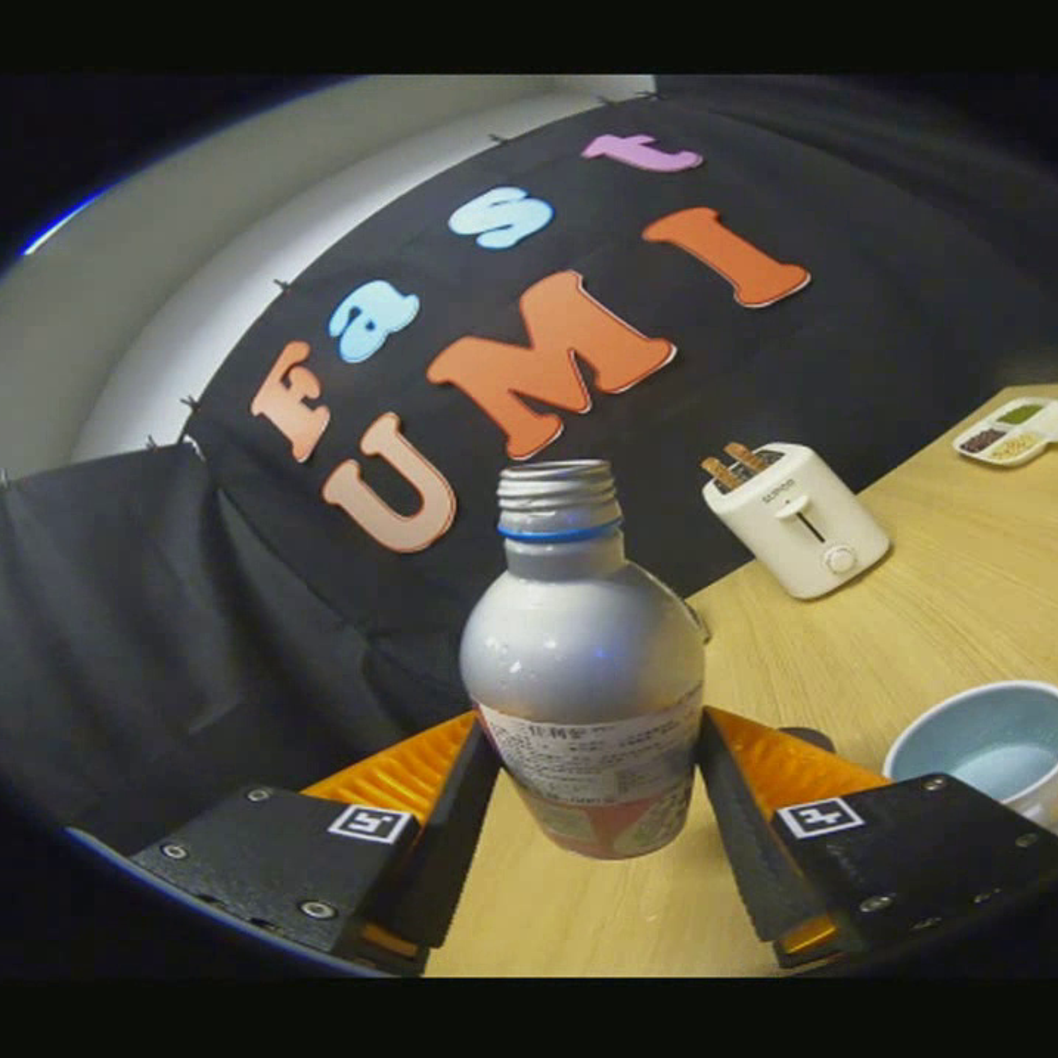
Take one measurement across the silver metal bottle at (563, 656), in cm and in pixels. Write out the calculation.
True size: about 6.0 cm
Edge pixels: (459, 648), (704, 669)
Size in pixels = sqrt((704 - 459)^2 + (669 - 648)^2) = 246 px
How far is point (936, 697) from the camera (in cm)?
21.6
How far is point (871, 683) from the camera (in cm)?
27.5
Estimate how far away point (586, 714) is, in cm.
10.0
